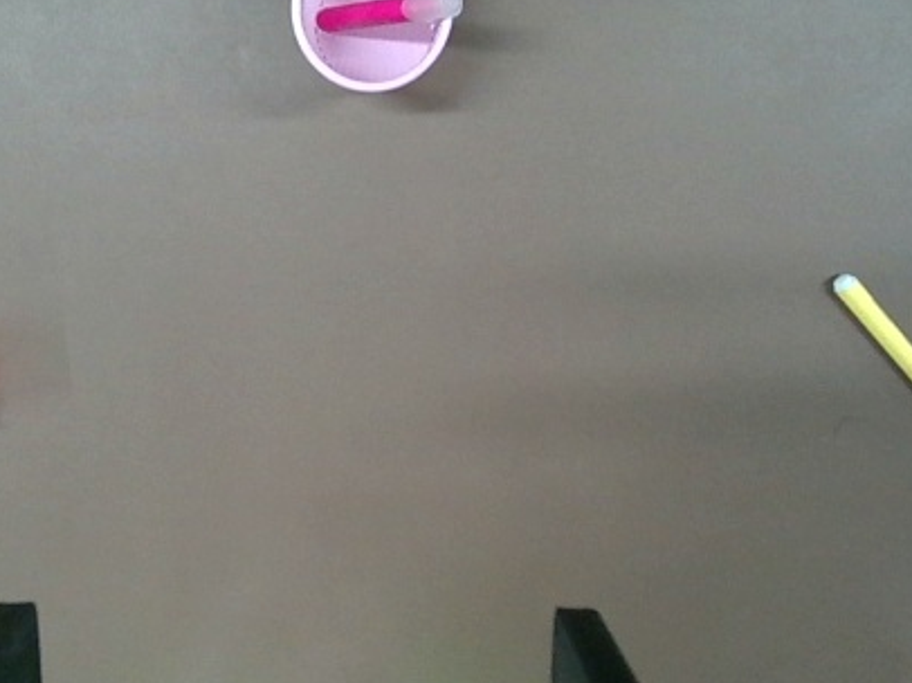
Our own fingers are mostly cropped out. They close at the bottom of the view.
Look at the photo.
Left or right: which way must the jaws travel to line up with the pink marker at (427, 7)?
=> From what I can see, right.
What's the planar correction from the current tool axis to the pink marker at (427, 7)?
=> It's 51 mm right and 212 mm up in the gripper's frame.
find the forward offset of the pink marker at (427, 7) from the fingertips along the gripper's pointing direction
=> 331 mm or so.
